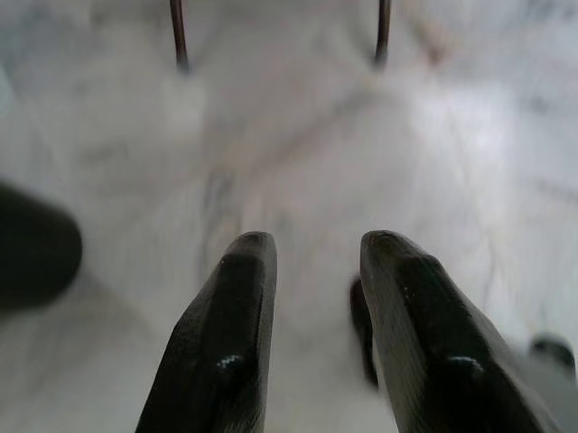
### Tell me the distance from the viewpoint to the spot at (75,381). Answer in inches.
31.0

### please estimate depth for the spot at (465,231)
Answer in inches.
25.9

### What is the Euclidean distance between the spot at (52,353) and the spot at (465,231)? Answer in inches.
34.6

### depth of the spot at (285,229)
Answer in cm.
69.3

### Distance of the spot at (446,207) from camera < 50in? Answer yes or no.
yes

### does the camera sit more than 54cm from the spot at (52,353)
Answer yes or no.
yes

